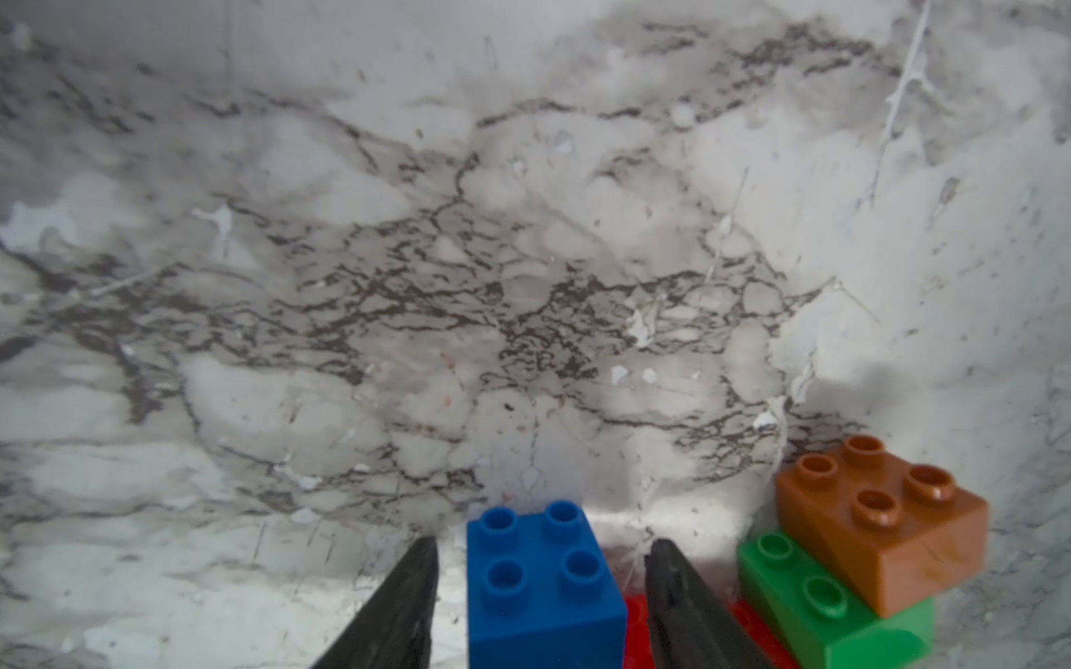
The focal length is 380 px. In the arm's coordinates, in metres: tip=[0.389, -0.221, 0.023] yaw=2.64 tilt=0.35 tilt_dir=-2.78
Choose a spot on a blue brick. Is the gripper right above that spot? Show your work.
Blue brick: pixel (539, 578)
Where the gripper would land: (540, 553)
Offset right in the image ≈ -0.003 m
Offset up in the image ≈ 0.006 m, after correcting for the viewing angle (in raw pixels, the point is below the landing spot)
Image right, in the arm's axes = (cos(yaw), sin(yaw)) = (cos(2.64), sin(2.64)) = (-0.877, 0.481)
Image up, in the arm's axes = (-sin(yaw), cos(yaw)) = (-0.481, -0.877)
Move = offset right * image right + offset up * image up = -0.003 * (-0.877, 0.481) + 0.006 * (-0.481, -0.877) = (0.000, -0.007) m
Goal = tip + move = (0.389, -0.221) + (0.000, -0.007) = (0.389, -0.228) m
Length of the move = sqrt(0.000^2 + (-0.007)^2) = 0.007 m
Lined up (within 0.02 m)? 0.007 < 0.02, so yes
